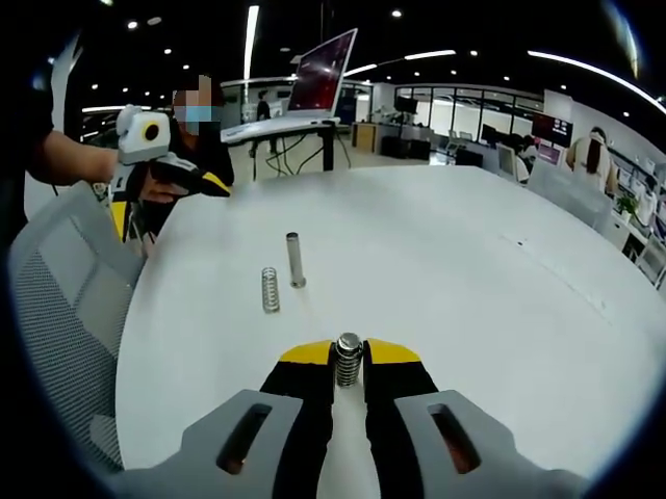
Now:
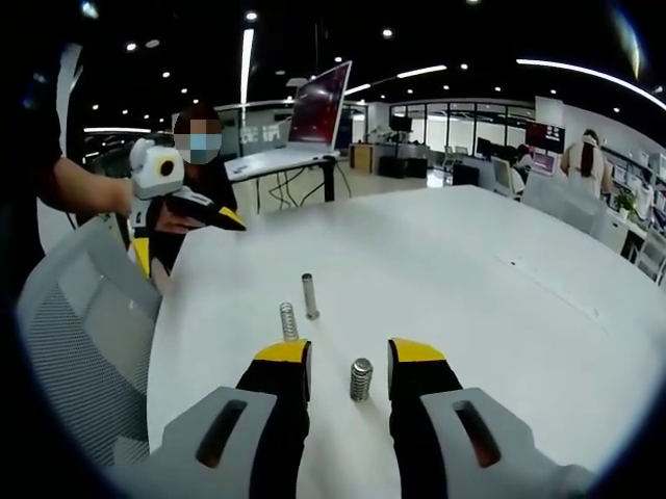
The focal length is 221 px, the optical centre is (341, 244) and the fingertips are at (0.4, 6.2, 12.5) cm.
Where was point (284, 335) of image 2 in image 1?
[263, 303]
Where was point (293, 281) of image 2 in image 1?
[281, 246]
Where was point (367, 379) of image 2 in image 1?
[356, 362]
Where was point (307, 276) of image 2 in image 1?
[293, 234]
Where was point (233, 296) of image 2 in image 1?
[215, 261]
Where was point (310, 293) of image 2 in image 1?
[296, 257]
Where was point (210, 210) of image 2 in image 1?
[194, 176]
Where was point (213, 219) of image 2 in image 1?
[198, 186]
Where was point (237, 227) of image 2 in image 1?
[222, 192]
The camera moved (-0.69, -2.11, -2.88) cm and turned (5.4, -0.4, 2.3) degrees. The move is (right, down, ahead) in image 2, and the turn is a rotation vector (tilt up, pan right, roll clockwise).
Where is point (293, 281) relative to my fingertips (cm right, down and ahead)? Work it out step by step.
Same point in image 1: (281, 246)
Lens distortion: small
Corrected for the turn = (281, 246) rotated by (-5.4, 0.4, -2.3) degrees = (283, 269)
Shift in y = 269 - 281 = -12 px
Pixels from centre = 269 - 244 = 25 px
Depth = (focal length · move down - pixels from centre · move ahead) / shift = (221 · (-2.11) - 25 · (-2.88)) / (-12) = (-466.31 - (-72)) / (-12) = -394.31 / (-12) = 32.9 cm
Right of the camera ≈ -7.3 cm
Down from the camera ≈ 5.5 cm
Offset = (right, down, depth) - fingertips = (-7.3, 5.5, 32.9) - (0.4, 6.2, 12.5) = (-7.7, -0.7, 20.4) cm
If I closed now, would that point be between the fingertips? no
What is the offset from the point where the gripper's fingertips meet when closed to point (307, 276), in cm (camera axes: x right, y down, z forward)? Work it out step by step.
Same point in image 1: (293, 234)
Lens distortion: small
Corrected for the turn = (293, 234) rotated by (-5.4, 0.4, -2.3) degrees = (295, 257)
Shift in y = 257 - 276 = -19 px
Pixels from centre = 257 - 244 = 13 px
Depth = (focal length · move down - pixels from centre · move ahead) / shift = (221 · (-2.11) - 13 · (-2.88)) / (-19) = (-466.31 - (-37.44)) / (-19) = -428.87 / (-19) = 22.6 cm
Right of the camera = (x - centre x) · depth / focal length = (307 - 341) · 22.6 / 221 = -3.5 cm
Down from the camera = (y - centre y) · depth / focal length = (276 - 244) · 22.6 / 221 = 3.3 cm
Offset = (right, down, depth) - fingertips = (-3.5, 3.3, 22.6) - (0.4, 6.2, 12.5) = (-3.9, -2.9, 10.1) cm
If I closed now, would that point be between the fingertips? no
